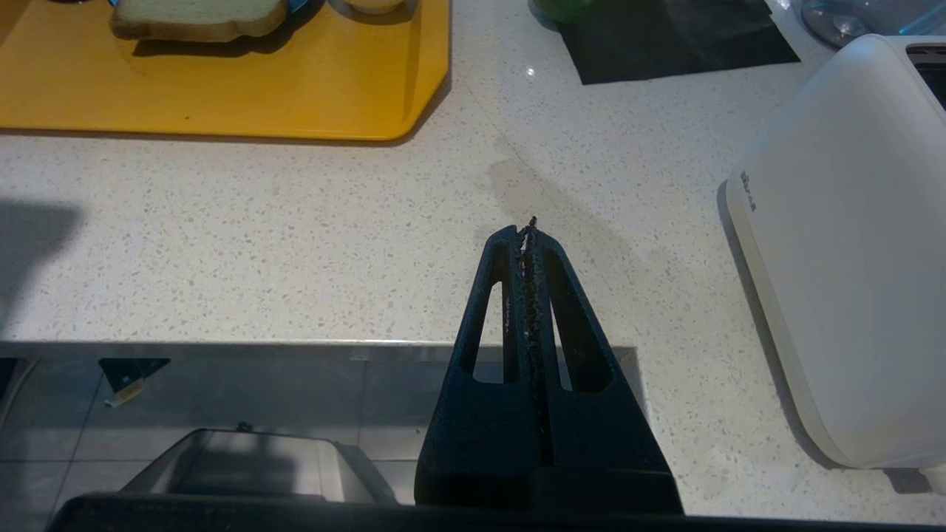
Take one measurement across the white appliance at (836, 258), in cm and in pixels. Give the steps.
Real size ≈ 24.3 cm
Edge pixels: (836, 55), (836, 460)
Size in pixels = 460 − 55 = 405 px
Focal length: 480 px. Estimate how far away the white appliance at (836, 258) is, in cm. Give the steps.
Depth = focal length × real size ÷ size in pixels = 480 × 24.3 ÷ 405 = 28.8 cm
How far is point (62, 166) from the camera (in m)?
0.370
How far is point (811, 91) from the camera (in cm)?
29.6
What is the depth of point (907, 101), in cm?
24.2
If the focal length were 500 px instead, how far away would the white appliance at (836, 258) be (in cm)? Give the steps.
Depth = focal length × real size ÷ size in pixels = 500 × 24.3 ÷ 405 = 30.0 cm
